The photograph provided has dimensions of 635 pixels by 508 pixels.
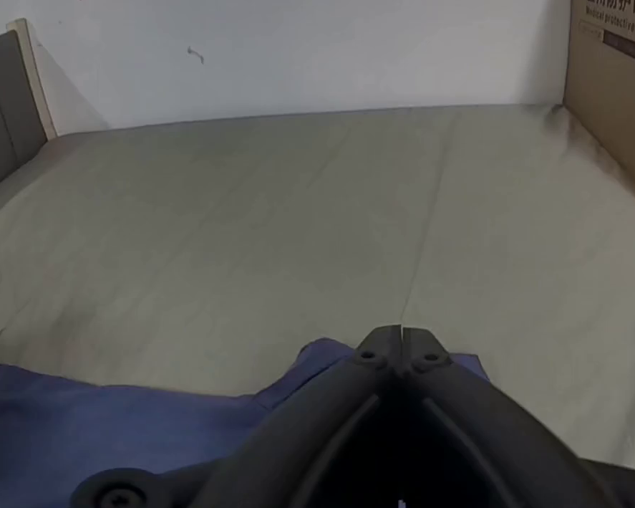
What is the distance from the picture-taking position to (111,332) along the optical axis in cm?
45.4

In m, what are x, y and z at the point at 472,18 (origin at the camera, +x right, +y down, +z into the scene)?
(0.339, -0.521, 0.756)

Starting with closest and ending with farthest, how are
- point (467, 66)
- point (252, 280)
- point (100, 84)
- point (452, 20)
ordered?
point (252, 280) → point (452, 20) → point (467, 66) → point (100, 84)

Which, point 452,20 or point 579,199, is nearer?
point 579,199

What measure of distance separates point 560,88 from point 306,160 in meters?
0.662

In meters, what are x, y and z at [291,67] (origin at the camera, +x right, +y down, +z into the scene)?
(-0.075, -0.437, 0.904)

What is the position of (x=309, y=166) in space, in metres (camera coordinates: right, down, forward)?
(-0.016, -0.152, 0.709)

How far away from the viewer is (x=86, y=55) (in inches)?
38.02

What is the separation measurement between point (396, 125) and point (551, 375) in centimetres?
62.4

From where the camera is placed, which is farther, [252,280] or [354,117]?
[354,117]

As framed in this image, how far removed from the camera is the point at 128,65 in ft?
3.173

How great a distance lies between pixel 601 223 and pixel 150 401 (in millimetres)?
589

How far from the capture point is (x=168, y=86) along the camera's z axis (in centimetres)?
98.7

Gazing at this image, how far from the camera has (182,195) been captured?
0.689m

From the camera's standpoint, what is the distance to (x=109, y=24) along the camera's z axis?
90.0cm

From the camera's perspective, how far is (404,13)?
779mm

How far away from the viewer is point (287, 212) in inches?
23.76

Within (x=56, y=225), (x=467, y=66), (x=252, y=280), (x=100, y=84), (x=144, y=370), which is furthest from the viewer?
(x=100, y=84)

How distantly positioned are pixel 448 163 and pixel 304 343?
0.416m

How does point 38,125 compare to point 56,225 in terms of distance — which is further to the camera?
point 38,125

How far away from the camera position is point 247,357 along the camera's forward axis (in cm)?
41.0

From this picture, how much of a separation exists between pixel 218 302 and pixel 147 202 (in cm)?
31.3

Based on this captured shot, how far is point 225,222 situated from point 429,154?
0.375 meters
